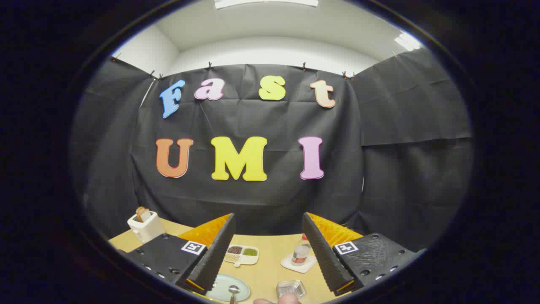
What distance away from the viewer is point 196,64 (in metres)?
0.79

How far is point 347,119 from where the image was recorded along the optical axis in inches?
34.72

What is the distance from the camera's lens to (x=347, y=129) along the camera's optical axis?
869 mm

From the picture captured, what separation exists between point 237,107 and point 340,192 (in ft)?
3.12

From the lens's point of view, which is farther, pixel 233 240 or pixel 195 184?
pixel 195 184

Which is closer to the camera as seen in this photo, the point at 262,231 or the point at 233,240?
the point at 233,240

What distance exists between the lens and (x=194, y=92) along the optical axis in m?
0.76

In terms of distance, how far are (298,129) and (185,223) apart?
1057 millimetres

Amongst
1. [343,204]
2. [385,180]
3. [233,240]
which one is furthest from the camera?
[343,204]

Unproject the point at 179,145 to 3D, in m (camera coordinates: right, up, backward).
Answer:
(-0.598, 0.063, -0.709)

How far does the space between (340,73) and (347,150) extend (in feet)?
2.80

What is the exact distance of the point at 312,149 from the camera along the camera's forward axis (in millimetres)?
829

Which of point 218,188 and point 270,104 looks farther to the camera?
point 270,104

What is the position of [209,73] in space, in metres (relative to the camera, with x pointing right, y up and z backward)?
(-0.507, 0.731, -0.791)

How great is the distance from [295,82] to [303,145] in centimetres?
55.7

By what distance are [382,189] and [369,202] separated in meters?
0.15

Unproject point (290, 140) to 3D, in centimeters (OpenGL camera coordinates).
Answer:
(10.4, 9.6, -82.3)

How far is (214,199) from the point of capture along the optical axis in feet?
2.34

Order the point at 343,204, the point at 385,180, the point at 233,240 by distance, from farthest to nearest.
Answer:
the point at 343,204 > the point at 385,180 > the point at 233,240

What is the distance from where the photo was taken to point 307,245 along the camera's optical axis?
0.36 metres

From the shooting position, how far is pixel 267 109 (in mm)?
818

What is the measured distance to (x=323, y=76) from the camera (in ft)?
3.00

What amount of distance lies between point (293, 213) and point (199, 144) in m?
0.76
